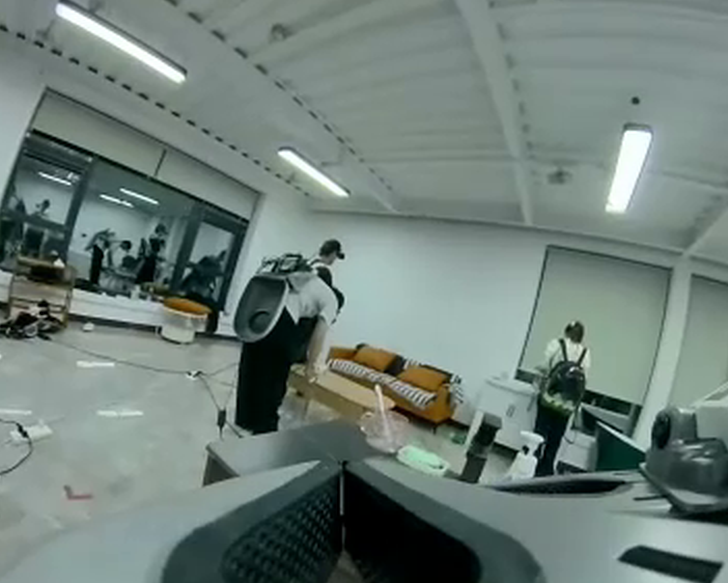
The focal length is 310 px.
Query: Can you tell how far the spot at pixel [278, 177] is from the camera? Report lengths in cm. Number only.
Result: 492.2
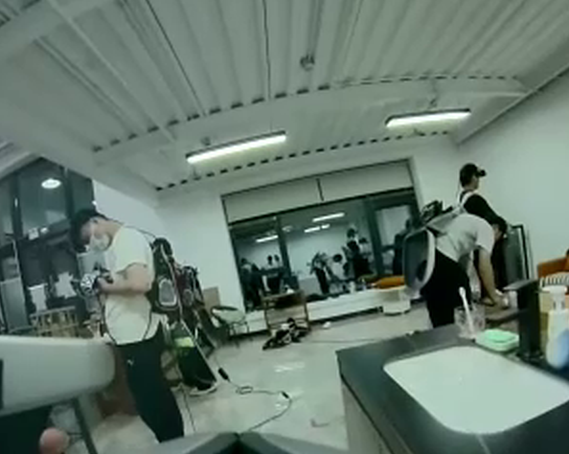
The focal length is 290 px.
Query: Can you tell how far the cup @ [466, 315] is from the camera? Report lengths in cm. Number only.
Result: 81.3
